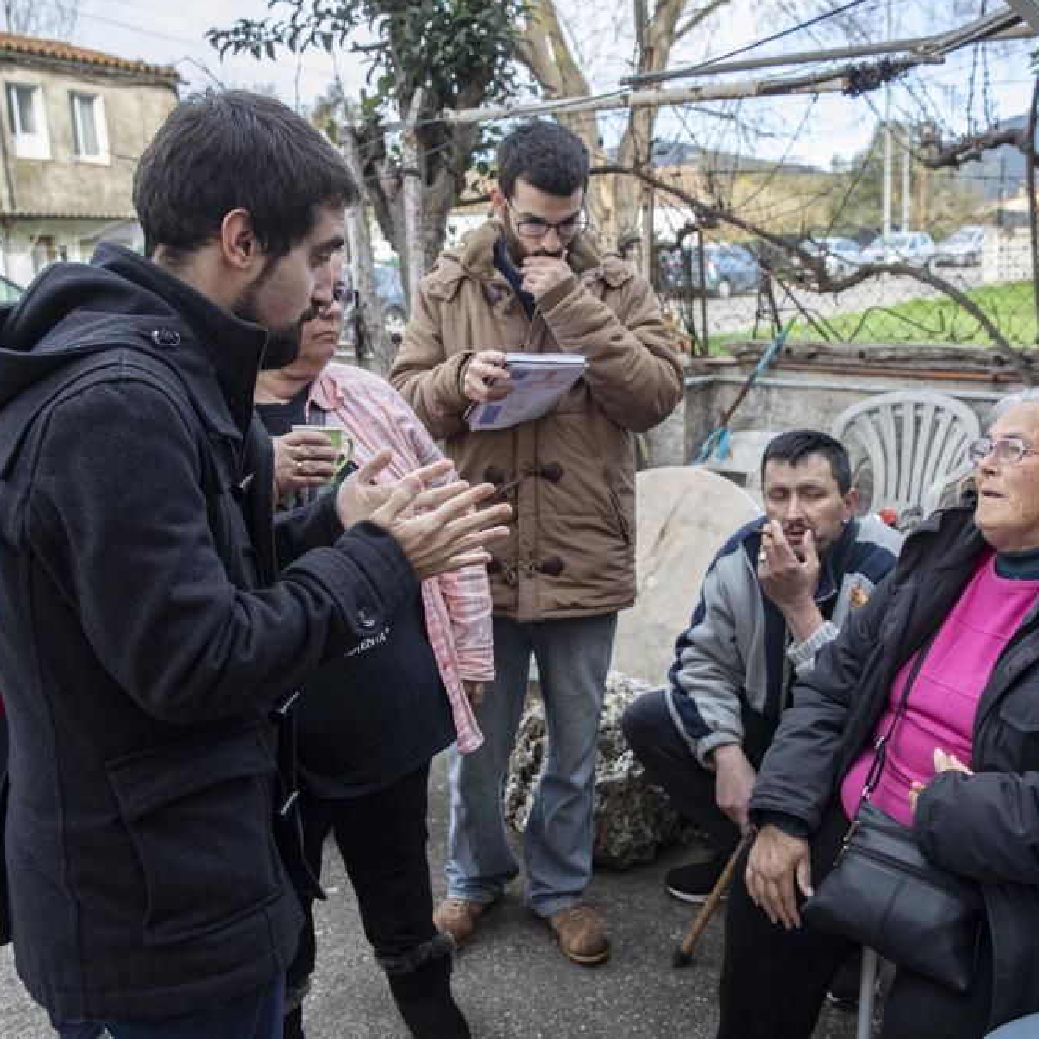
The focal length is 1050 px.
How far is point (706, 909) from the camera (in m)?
2.670
